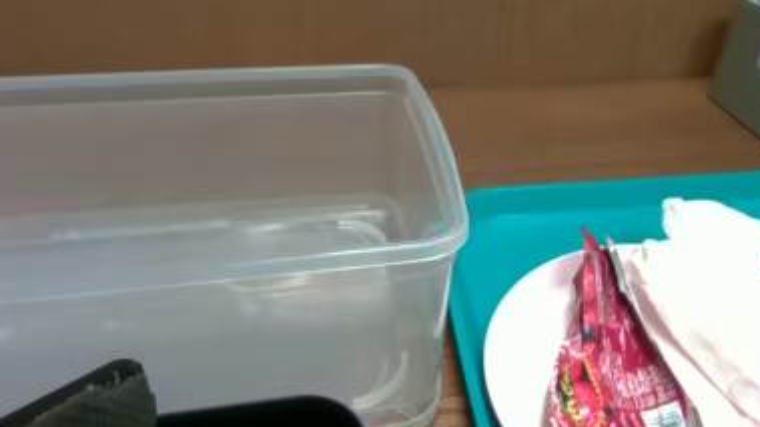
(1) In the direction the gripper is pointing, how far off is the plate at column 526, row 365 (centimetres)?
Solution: Roughly 16.1 cm
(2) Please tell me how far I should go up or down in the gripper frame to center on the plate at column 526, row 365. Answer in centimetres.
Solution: Down: 14.5 cm
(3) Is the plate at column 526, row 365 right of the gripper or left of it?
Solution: Right
